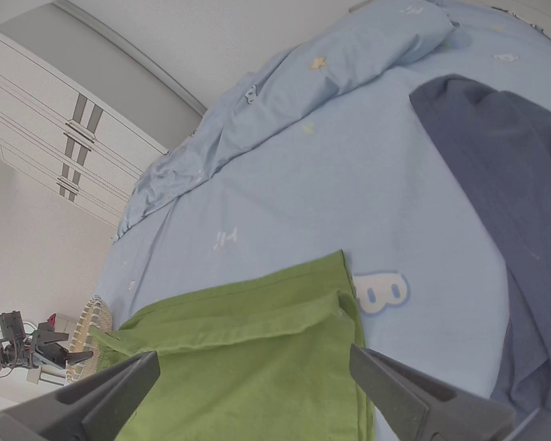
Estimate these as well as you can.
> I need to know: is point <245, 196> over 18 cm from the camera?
Yep.
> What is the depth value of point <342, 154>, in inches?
10.4 in.
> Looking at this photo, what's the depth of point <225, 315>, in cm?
20.1 cm.
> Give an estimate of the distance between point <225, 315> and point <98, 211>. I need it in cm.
245.0 cm.
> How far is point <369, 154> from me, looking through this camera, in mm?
238 mm.
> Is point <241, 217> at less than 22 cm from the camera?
Nope.
